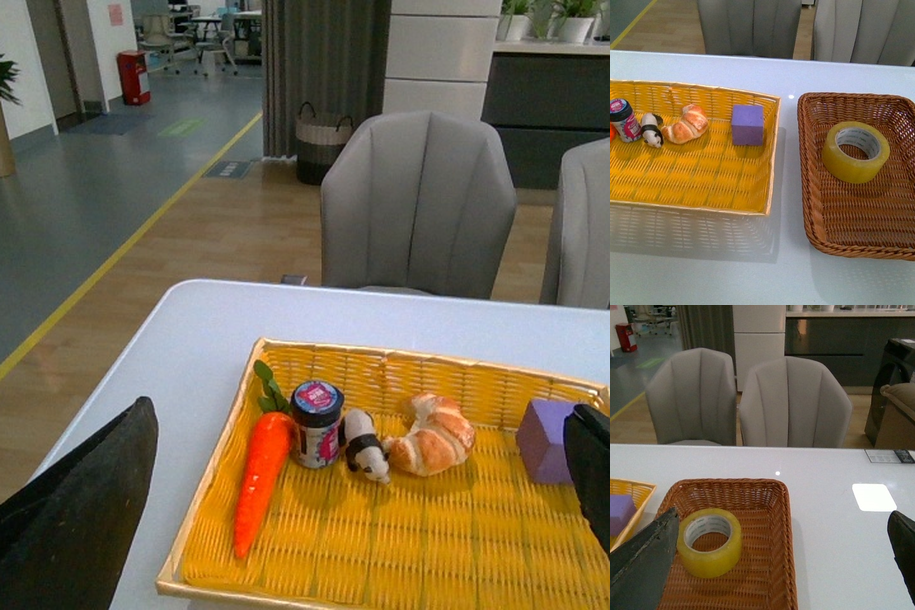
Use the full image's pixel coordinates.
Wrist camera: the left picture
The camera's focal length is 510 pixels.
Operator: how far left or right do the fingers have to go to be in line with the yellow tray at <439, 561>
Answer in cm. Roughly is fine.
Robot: right: 10 cm
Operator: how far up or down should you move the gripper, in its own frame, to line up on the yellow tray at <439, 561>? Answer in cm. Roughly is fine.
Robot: down: 32 cm
